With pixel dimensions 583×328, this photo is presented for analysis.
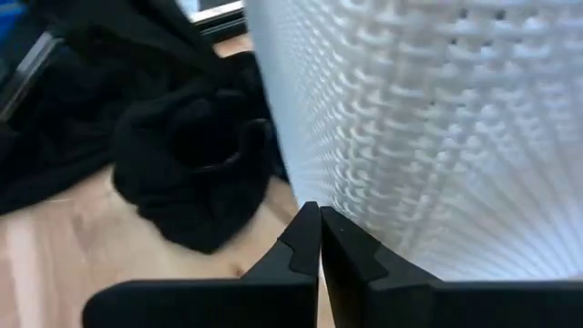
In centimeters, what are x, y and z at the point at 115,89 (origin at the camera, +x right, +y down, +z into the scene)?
(-19.7, -8.5, 32.5)

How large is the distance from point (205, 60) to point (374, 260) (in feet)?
0.537

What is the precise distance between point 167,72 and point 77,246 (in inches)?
6.53

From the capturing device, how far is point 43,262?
0.752ft

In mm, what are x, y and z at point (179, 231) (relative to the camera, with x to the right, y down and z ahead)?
(-91, 53, 236)

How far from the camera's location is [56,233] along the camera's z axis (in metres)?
0.248

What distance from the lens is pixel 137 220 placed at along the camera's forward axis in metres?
0.254

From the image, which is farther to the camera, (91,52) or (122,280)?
(122,280)

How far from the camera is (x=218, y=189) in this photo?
0.860ft

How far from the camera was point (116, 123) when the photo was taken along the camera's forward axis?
315mm

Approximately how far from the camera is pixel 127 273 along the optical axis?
219 millimetres

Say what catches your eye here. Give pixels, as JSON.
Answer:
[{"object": "bin wall", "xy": [437, 137]}]

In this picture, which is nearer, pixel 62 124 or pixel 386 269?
pixel 386 269

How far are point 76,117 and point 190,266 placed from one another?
21.6 centimetres

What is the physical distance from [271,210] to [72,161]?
0.681 feet

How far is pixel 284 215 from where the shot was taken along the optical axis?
0.251 m

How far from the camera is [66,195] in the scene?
28.0cm

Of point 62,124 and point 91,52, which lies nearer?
point 91,52
